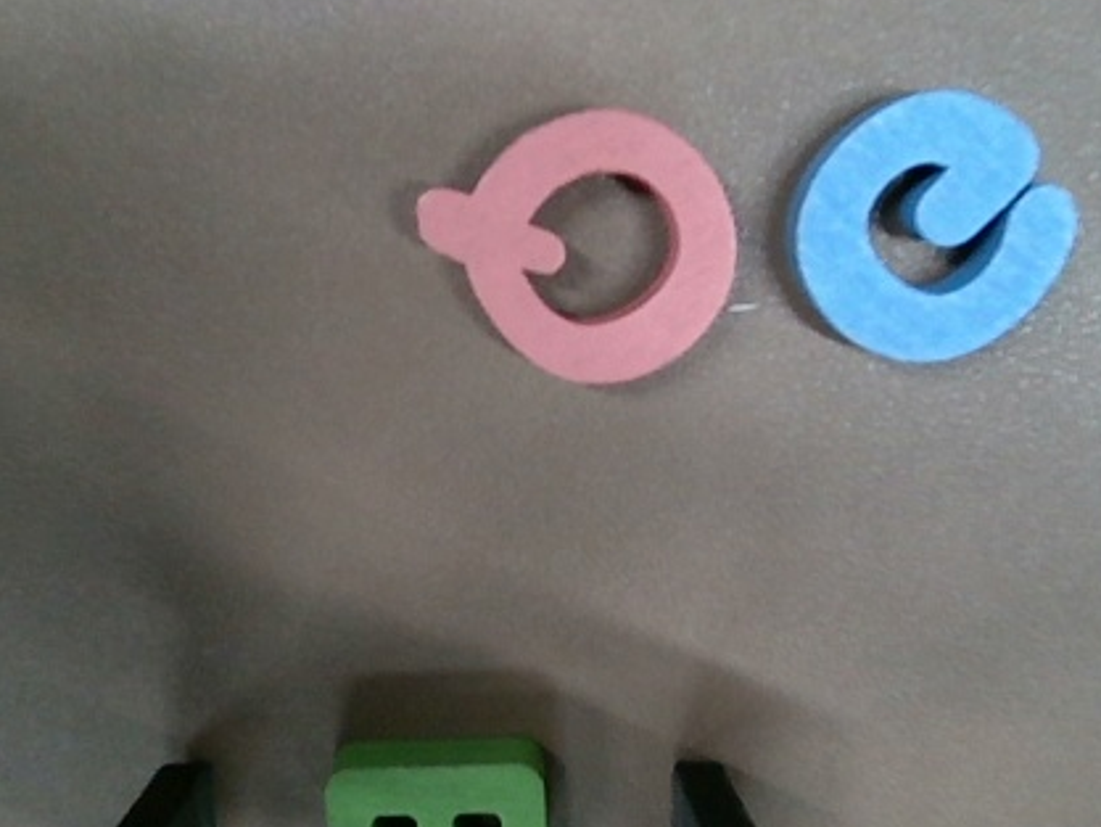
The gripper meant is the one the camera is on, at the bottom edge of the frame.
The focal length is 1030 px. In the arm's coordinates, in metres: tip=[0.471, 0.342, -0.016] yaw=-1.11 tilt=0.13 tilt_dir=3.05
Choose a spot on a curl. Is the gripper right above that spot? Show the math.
Curl: at (930, 225)
Going straight down, the gripper lands at: (440, 799)
Offset right in the image ~ 0.064 m
Offset up in the image ~ 0.090 m
Image right, in the arm's axes = (cos(yaw), sin(yaw)) = (cos(-1.11), sin(-1.11)) = (0.445, -0.896)
Image up, in the arm's axes = (-sin(yaw), cos(yaw)) = (0.896, 0.445)
Move = offset right * image right + offset up * image up = 0.064 * (0.445, -0.896) + 0.090 * (0.896, 0.445) = (0.109, -0.017) m
Goal = tip + move = (0.471, 0.342) + (0.109, -0.017) = (0.580, 0.325) m
Distance to move = sqrt(0.109**2 + (-0.017)**2) = 0.110 m
Lined up (within 0.02 m)? 0.110 >= 0.02, so no
